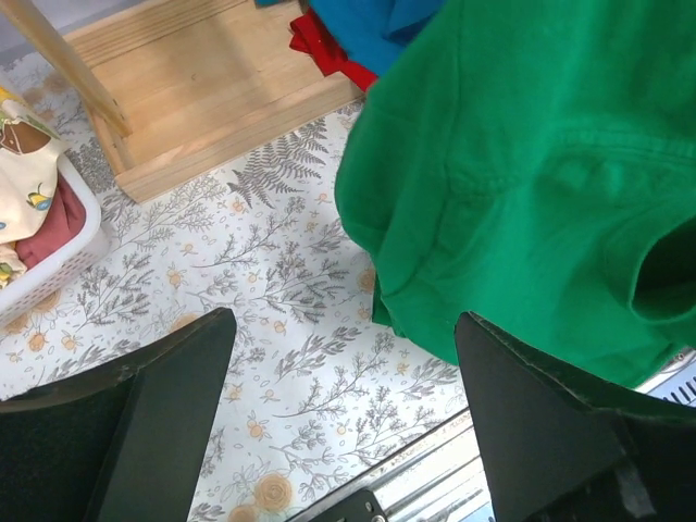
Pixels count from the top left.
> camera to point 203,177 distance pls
547 mm
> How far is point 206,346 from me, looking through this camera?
123 mm
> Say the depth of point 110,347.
489 mm
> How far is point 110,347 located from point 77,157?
260 mm
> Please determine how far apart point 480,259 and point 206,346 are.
118 mm
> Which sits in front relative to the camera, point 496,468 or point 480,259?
Point 496,468
